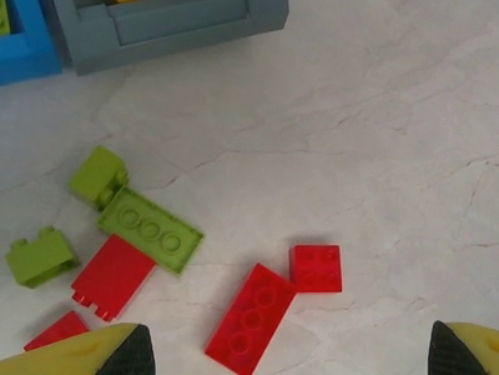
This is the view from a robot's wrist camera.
How should the small red square brick at x=316, y=268 be displaced, using the camera's left/right, up/down and forward/back directions, so that it sits where the long red brick at x=250, y=319 is?
=> 1.7 inches to the left, 1.1 inches down, 0.9 inches back.
Is the small red square brick at x=316, y=268 too wide for a 3 inches grip? Return a boolean.
=> False
